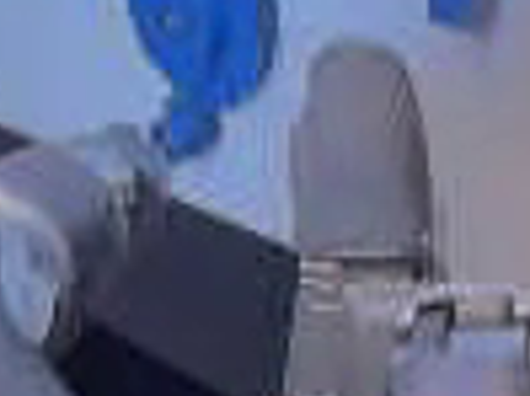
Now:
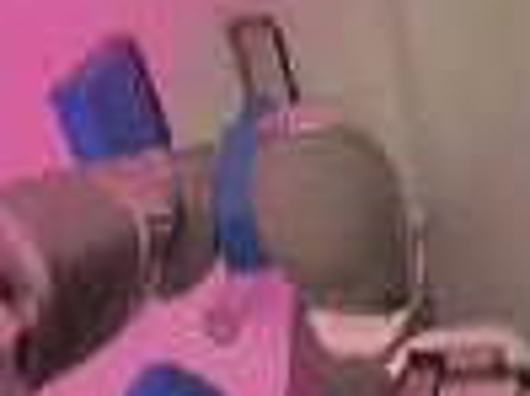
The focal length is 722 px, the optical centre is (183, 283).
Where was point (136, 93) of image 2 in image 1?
out of view
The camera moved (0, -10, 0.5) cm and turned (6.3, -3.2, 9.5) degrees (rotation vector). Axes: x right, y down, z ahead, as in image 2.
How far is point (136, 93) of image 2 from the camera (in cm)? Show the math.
Match in image 1: out of view, so can't triangulate
Depth by eye ≈ 14.9 cm
